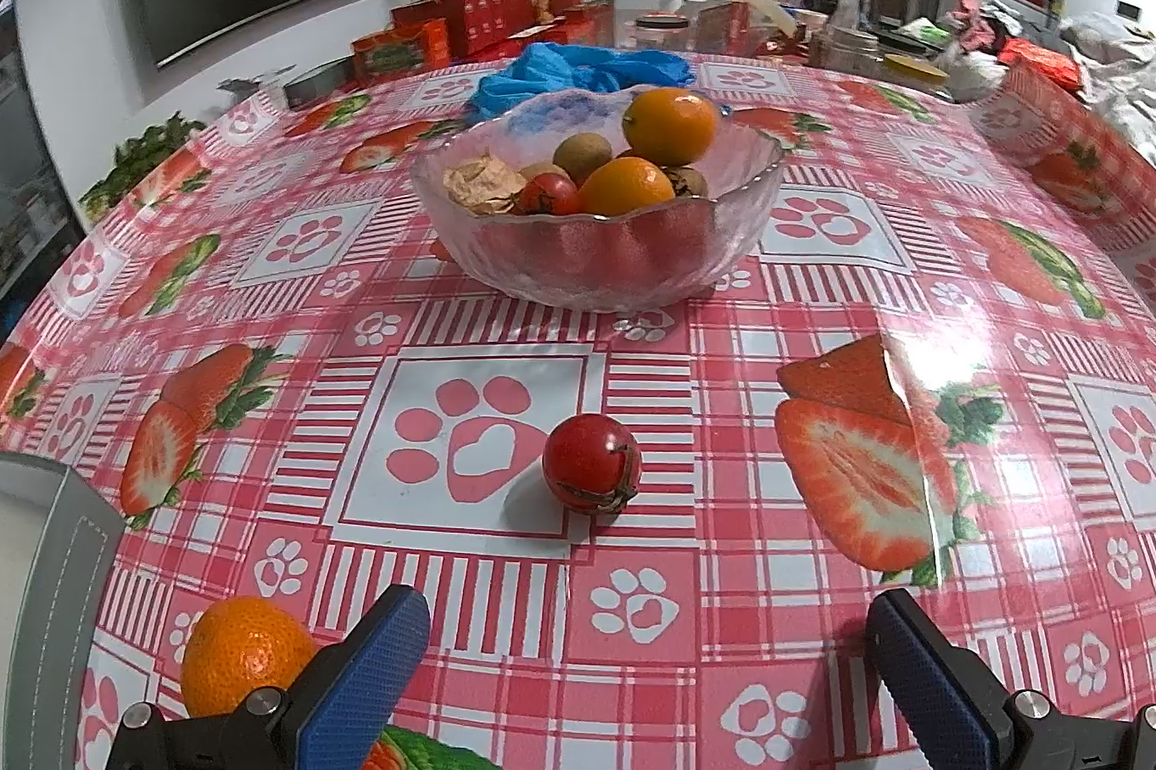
**Question:** To put the small red tomato at pixel column 592, row 461 where the loose orange at pixel column 242, row 655 is, should it go right or left in the photo?
**Answer:** left

**Question:** To end up at the blue plastic bag at pixel column 582, row 74, should the loose orange at pixel column 242, row 655 be nudged left or right?
**Answer:** right

**Question:** Depth from the camera, the loose orange at pixel column 242, row 655 as reference: is the blue plastic bag at pixel column 582, row 74 farther or closer?
**Answer:** farther

**Question:** Suppose the fingers open to 1 cm. Is the small red tomato at pixel column 592, row 461 narrow enough to slip between them? Return a boolean.
**Answer:** False

**Question:** On the screen, to get to the small red tomato at pixel column 592, row 461, which vertical direction does the blue plastic bag at pixel column 582, row 74 need to take?
**Answer:** down

**Question:** Toward the loose orange at pixel column 242, row 655 in the image: is the blue plastic bag at pixel column 582, row 74 moved up or down?
**Answer:** down

**Question:** Moving the small red tomato at pixel column 592, row 461 so it sits at the blue plastic bag at pixel column 582, row 74: farther from the camera, or closer to the camera?
**Answer:** farther

